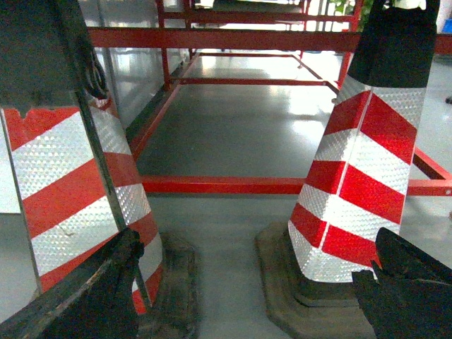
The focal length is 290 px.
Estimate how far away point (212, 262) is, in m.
0.785
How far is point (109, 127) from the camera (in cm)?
42.5
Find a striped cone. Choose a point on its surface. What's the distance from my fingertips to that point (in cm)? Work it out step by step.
Where the fingertips would meet: at (257, 240), depth ≈ 10.0 cm
Striped cone: at (354, 191), depth ≈ 53.3 cm
Ahead = object depth - fingertip depth = 53.3 - 10.0 = 43.3 cm
Right of the fingertips ≈ 21.8 cm
Down from the fingertips ≈ 0.5 cm
Straight-line distance = sqrt(ahead^2 + right^2 + down^2) = sqrt(43.3^2 + 21.8^2 + 0.5^2) = 48.5 cm
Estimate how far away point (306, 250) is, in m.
0.624
